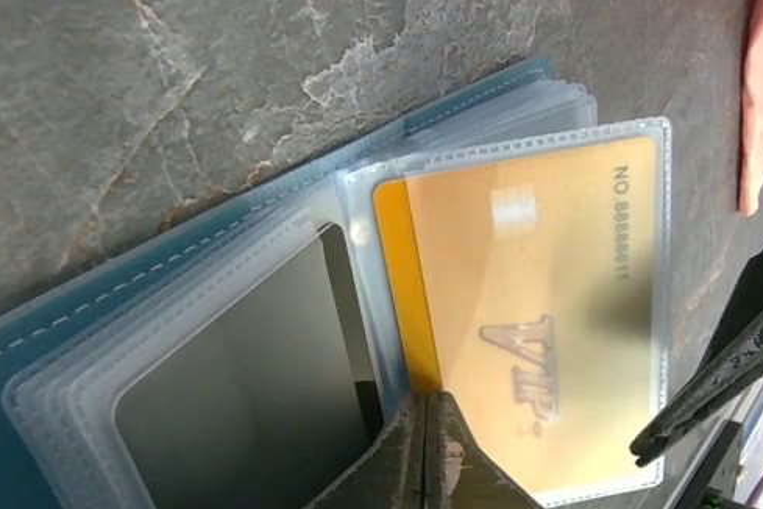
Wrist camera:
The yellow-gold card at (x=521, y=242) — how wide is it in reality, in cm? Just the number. 5.3
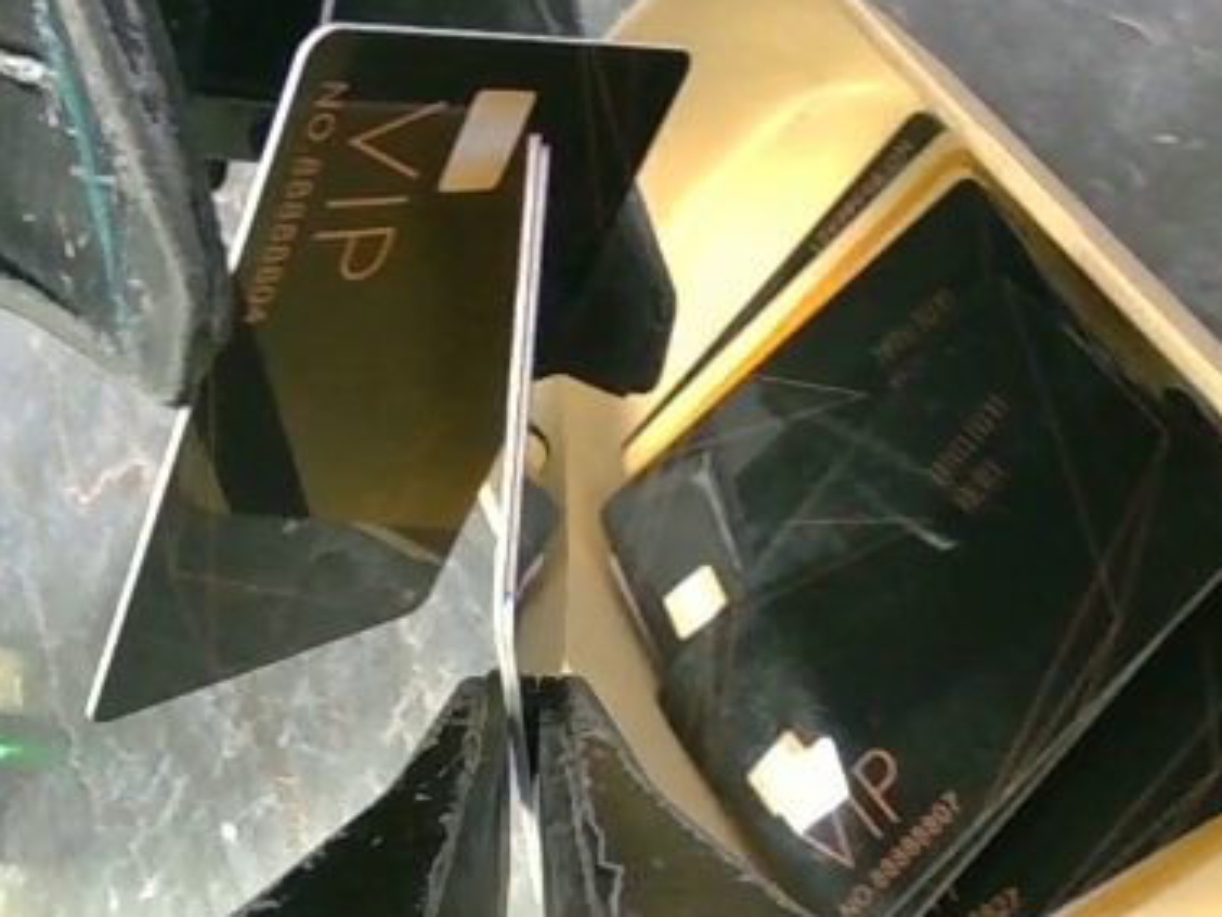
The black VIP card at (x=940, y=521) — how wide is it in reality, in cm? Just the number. 8.4
